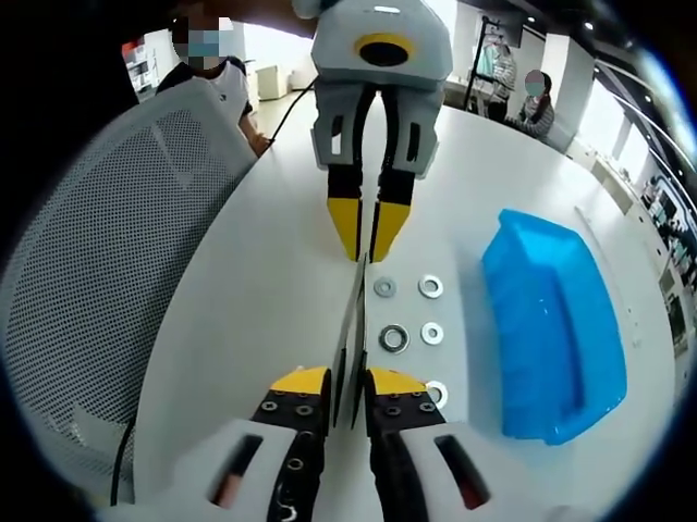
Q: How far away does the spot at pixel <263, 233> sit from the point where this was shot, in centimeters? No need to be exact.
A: Roughly 19 centimeters
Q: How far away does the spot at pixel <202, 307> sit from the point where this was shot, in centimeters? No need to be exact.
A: Roughly 14 centimeters
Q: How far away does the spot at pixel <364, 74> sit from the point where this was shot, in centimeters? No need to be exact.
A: Roughly 10 centimeters
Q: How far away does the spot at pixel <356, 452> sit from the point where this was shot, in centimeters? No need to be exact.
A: Roughly 10 centimeters
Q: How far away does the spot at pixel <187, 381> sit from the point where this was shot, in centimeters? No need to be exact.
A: Roughly 11 centimeters
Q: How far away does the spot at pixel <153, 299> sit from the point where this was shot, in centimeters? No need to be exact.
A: Roughly 15 centimeters
